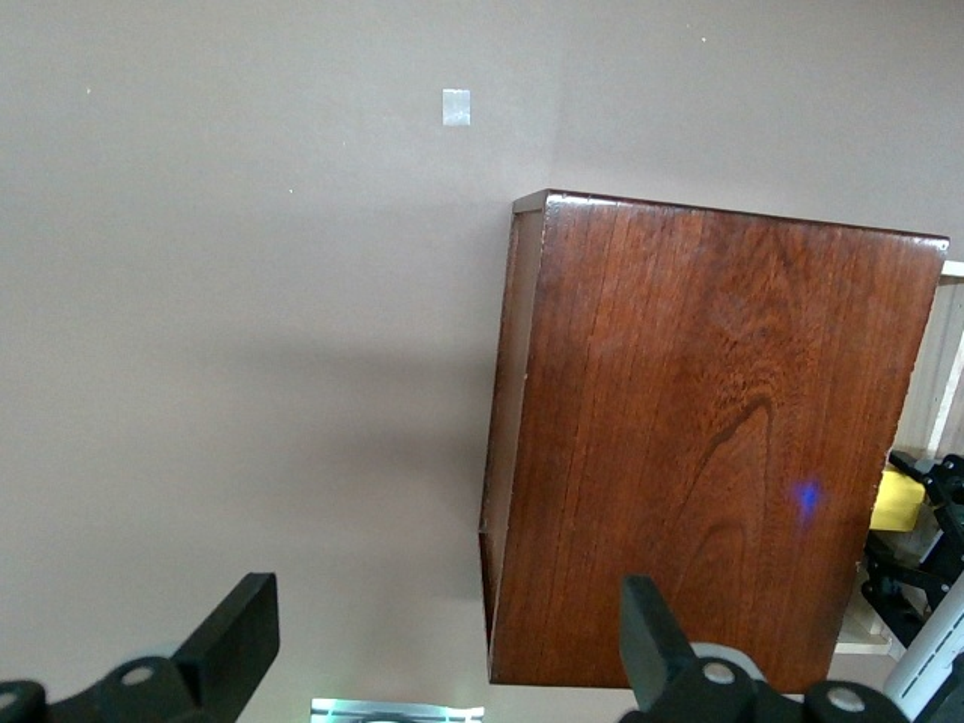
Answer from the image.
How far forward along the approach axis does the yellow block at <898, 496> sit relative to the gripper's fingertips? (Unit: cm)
Roughly 28.1 centimeters ahead of the tips.
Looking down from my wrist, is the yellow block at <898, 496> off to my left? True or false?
false
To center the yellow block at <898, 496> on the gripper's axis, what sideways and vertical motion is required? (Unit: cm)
Move 33.0 centimeters right and 6.2 centimeters down.
